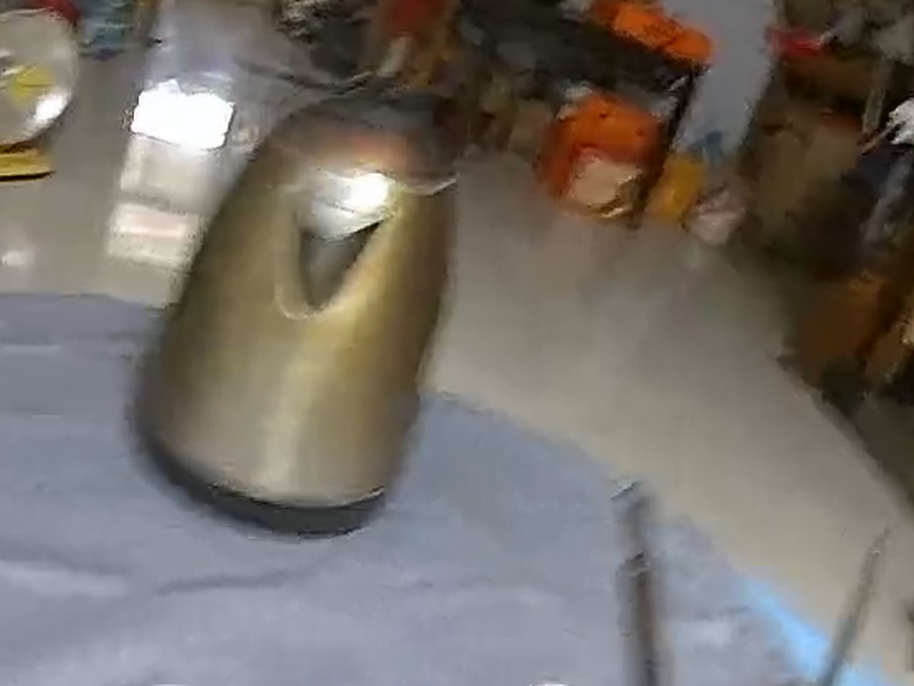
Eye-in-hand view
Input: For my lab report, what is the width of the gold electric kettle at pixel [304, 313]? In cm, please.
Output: ~13.4 cm
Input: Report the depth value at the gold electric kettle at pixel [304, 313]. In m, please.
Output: ~0.483 m
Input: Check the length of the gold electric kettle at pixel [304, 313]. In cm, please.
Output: ~22.8 cm
